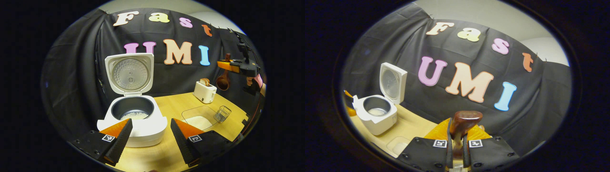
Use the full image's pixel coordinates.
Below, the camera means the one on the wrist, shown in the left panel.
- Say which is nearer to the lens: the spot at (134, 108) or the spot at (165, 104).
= spot at (134, 108)
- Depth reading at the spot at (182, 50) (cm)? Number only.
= 63.2
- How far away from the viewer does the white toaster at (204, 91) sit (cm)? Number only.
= 51.0
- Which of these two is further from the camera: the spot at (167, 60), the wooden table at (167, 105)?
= spot at (167, 60)
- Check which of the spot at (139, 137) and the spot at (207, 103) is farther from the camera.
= spot at (207, 103)
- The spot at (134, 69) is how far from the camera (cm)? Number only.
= 32.9
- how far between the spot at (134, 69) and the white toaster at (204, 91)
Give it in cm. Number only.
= 55.2
